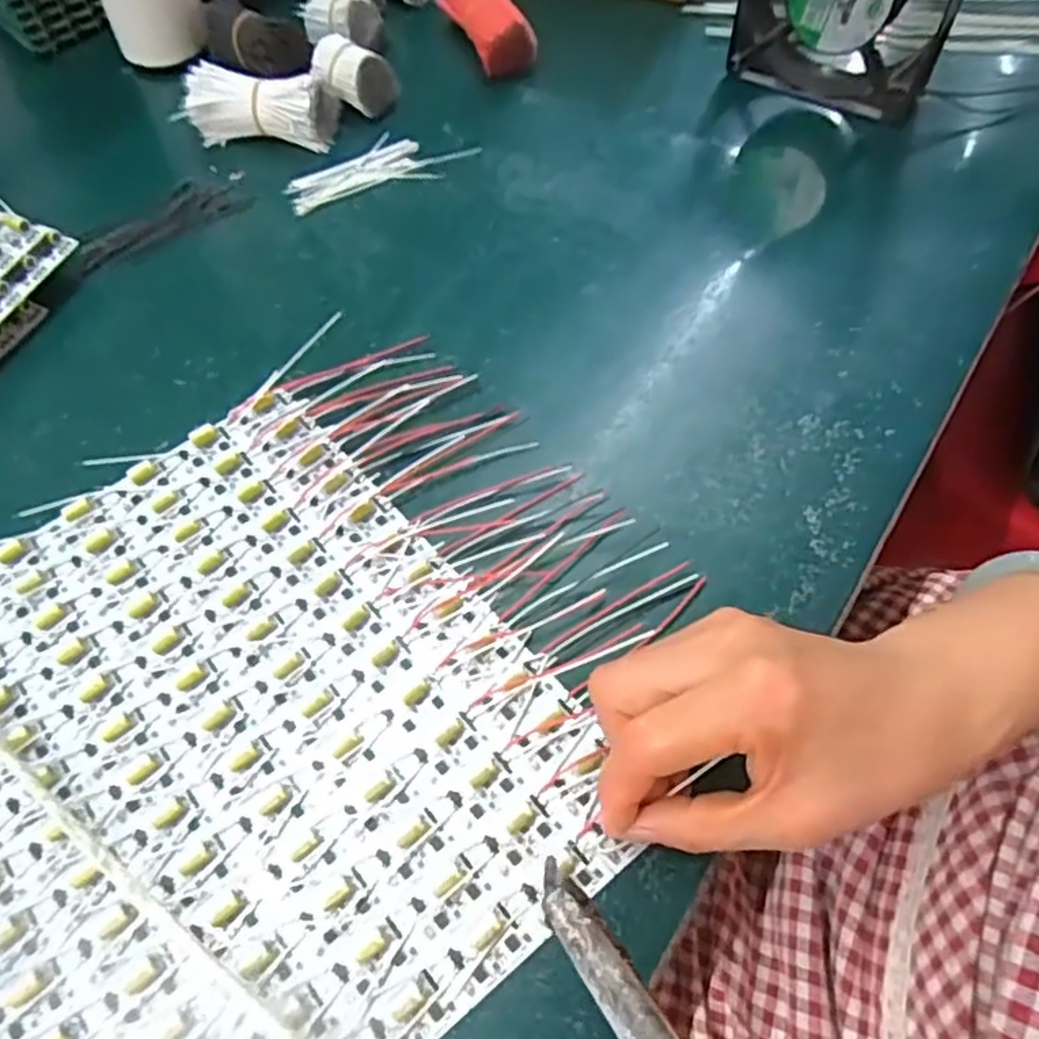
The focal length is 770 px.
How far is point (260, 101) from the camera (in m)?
0.475
